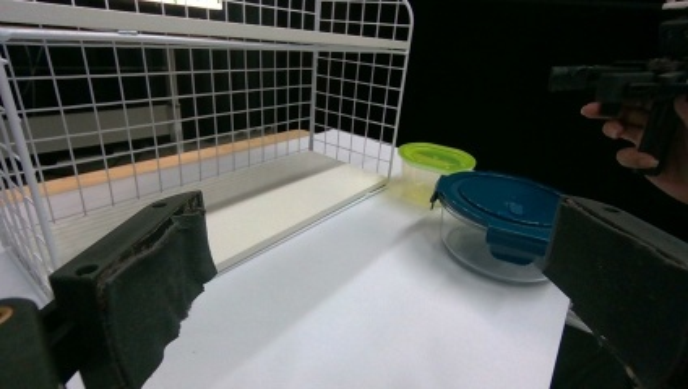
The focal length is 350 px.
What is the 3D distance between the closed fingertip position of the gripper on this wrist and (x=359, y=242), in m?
0.267

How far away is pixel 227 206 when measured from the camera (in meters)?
0.391

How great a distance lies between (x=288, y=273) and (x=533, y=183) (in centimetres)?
27.0

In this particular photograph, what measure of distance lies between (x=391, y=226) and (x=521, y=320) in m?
0.168

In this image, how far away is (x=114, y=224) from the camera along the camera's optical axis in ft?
1.105

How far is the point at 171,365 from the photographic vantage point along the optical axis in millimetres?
223

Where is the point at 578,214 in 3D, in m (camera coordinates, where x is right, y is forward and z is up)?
(0.056, 0.083, -0.005)

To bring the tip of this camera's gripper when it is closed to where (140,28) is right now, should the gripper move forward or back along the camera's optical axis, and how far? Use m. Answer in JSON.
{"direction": "forward", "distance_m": 0.082}

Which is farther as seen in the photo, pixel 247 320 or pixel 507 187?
pixel 507 187

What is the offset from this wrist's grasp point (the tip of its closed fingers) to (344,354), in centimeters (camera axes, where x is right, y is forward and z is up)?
(-0.9, 13.1, -10.4)

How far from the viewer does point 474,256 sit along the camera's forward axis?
13.94 inches

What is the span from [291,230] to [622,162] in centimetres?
36.3

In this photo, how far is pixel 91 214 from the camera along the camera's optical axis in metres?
0.349

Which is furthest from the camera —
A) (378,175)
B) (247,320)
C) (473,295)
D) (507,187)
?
(378,175)

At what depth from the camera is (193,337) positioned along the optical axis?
24.4 cm

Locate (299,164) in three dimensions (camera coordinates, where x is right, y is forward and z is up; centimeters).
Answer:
(-6.7, 52.8, 4.5)

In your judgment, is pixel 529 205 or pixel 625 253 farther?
pixel 529 205

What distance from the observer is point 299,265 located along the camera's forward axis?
0.331m

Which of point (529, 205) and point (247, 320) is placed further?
point (529, 205)

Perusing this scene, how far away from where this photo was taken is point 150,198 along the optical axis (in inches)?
15.48

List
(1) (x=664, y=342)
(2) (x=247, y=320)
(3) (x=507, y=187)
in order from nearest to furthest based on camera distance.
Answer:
(1) (x=664, y=342) < (2) (x=247, y=320) < (3) (x=507, y=187)

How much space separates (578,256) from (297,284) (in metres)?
0.251

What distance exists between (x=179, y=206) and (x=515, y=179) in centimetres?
37.7

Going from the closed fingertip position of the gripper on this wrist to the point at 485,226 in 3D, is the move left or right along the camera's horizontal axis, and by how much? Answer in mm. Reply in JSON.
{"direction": "right", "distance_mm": 111}

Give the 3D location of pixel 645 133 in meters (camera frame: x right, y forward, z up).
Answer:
(0.304, 0.353, 0.062)

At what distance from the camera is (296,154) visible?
566mm

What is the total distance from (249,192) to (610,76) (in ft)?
1.290
